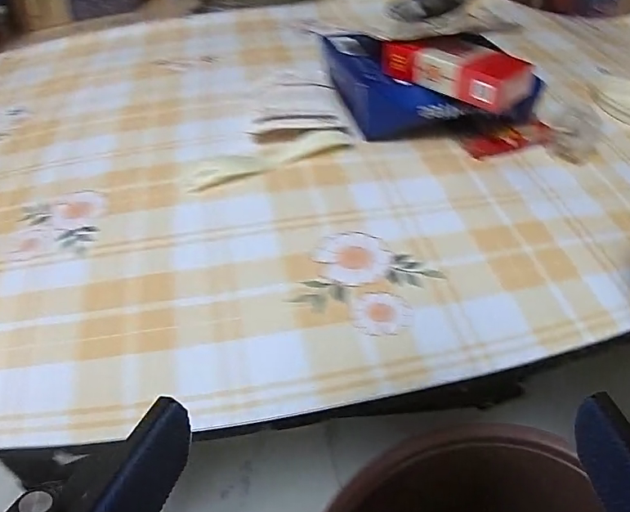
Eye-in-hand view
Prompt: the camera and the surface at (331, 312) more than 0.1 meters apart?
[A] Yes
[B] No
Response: A

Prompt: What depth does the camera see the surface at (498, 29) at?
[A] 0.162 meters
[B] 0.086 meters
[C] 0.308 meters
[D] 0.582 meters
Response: D

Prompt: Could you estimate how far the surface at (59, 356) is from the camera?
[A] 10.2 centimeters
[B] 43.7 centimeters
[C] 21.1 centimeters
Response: C

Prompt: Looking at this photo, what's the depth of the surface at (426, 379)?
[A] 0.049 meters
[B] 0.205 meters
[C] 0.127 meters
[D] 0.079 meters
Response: B

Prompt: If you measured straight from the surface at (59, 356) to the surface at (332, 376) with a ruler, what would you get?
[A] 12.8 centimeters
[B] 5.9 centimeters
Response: A

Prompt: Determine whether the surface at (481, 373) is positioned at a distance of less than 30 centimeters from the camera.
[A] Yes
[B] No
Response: A

